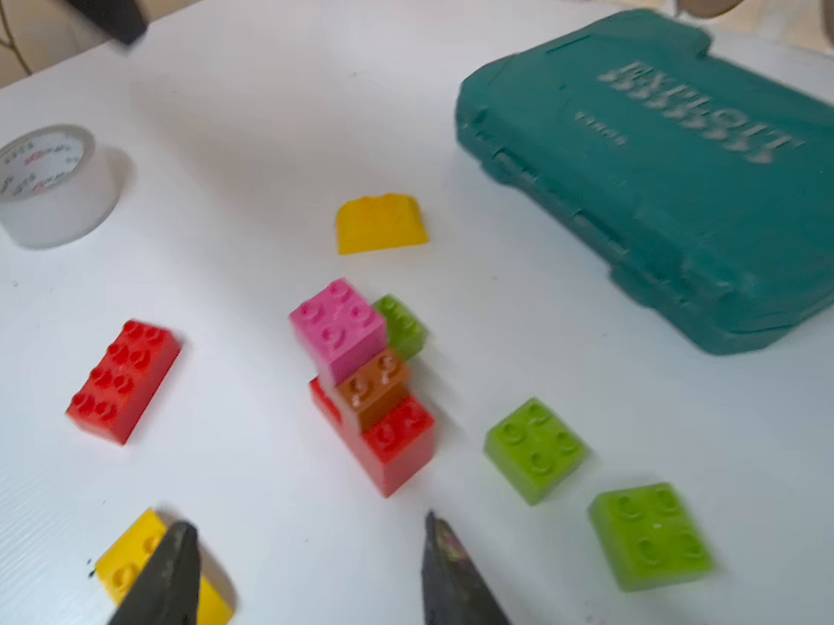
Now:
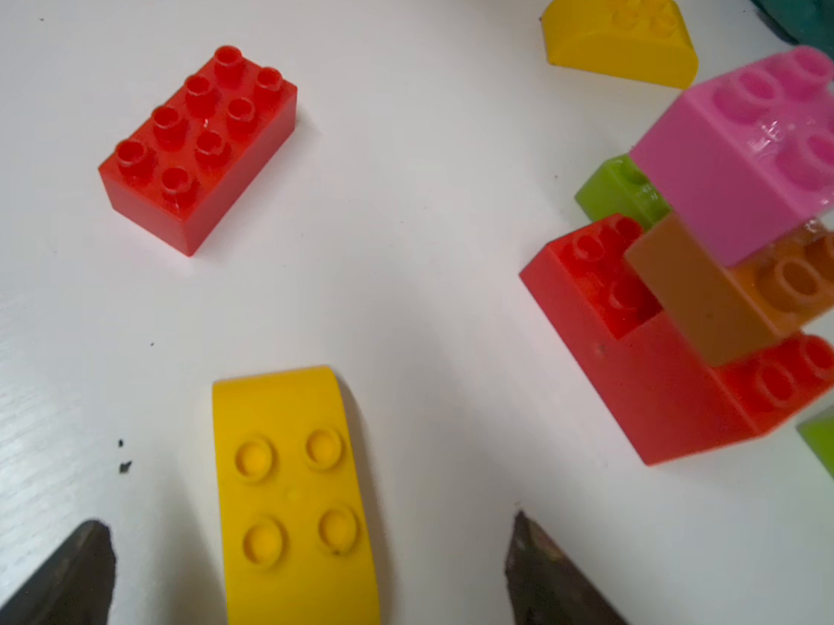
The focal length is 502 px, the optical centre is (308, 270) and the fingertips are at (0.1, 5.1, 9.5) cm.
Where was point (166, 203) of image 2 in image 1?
[99, 422]
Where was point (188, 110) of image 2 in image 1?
[111, 364]
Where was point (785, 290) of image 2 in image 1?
[349, 395]
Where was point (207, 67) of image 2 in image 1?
[119, 337]
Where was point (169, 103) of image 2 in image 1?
[99, 365]
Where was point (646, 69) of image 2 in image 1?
[394, 241]
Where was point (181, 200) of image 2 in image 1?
[108, 417]
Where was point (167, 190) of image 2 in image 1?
[99, 415]
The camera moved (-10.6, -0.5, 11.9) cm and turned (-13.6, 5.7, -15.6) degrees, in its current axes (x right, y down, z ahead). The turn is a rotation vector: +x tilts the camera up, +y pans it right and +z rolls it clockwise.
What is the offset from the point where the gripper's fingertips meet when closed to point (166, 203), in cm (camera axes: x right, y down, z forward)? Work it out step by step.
Same point in image 1: (99, 422)
Lens distortion: small
Without the rotation = (99, 422) rotated by (13.6, -5.7, 15.6) degrees = (27, 235)
Shift in x = 27 − 166 = -139 px
Pixels from centre = 27 − 308 = -281 px
Depth = (focal length × move right − pixels from centre × move ahead) / shift = (502 × (-10.6) − (-281) × 11.9) / (-139) = (-5321.2 − (-3343.9)) / (-139) = -1977.3 / (-139) = 14.2 cm
Right of the camera = (x − centre x) × depth / focal length = (166 − 308) × 14.2 / 502 = -4.0 cm
Down from the camera = (y − centre y) × depth / focal length = (203 − 270) × 14.2 / 502 = -1.9 cm
From the fingertips = (right, down, depth) − fingertips = (-4.0, -1.9, 14.2) − (0.1, 5.1, 9.5) = (-4.1, -7.0, 4.7) cm
Is that point where the fingertips would close? no
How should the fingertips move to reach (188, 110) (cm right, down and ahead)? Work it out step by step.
Same point in image 1: (111, 364)
Lens distortion: small
Without the rotation = (111, 364) rotated by (13.6, -5.7, 15.6) degrees = (49, 181)
Shift in x = 49 − 188 = -139 px
Pixels from centre = 49 − 308 = -259 px
Depth = (focal length × move right − pixels from centre × move ahead) / shift = (502 × (-10.6) − (-259) × 11.9) / (-139) = (-5321.2 − (-3082.1)) / (-139) = -2239.1 / (-139) = 16.1 cm
Right of the camera ≈ -3.9 cm
Down from the camera ≈ -4.8 cm
From the fingertips = (right, down, depth) − fingertips = (-3.9, -4.8, 16.1) − (0.1, 5.1, 9.5) = (-4.0, -9.9, 6.6) cm
Is that point where the fingertips would close? no
